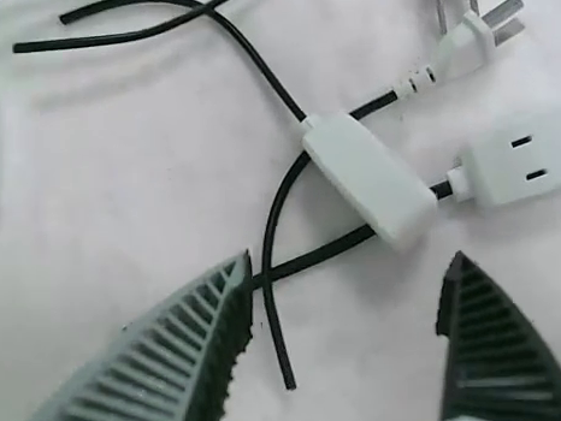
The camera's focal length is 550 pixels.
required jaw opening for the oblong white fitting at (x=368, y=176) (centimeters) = 2
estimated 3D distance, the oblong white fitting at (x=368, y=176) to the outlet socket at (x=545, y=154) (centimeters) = 6
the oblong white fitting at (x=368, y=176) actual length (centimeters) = 5
